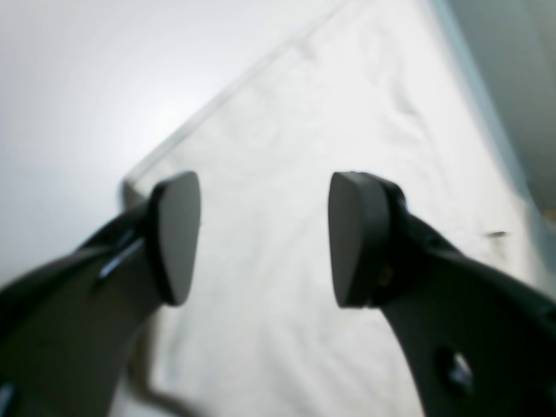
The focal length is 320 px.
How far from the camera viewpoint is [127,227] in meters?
0.08

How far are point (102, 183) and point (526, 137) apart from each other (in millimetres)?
797

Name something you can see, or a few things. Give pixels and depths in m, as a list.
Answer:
- table [4, 115]: 0.149 m
- t-shirt [333, 115]: 0.306 m

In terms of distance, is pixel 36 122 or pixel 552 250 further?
pixel 552 250

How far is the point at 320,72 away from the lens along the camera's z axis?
305 millimetres

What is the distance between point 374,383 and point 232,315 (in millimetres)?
155

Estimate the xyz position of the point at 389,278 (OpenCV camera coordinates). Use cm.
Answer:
(2.9, 1.8, 8.5)

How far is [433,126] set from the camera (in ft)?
1.45

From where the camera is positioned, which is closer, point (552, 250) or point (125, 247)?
point (125, 247)

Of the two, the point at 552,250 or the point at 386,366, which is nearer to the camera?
the point at 386,366

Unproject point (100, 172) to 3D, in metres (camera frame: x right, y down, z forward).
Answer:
(-0.097, -0.020, 0.171)

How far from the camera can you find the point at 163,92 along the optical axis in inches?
7.97

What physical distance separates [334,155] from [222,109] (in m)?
0.12

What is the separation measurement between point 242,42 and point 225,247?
16.2cm

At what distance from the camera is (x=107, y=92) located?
0.594 ft

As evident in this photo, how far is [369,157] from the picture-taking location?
0.33 metres

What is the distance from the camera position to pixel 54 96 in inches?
6.45

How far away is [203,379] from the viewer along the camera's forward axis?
186mm
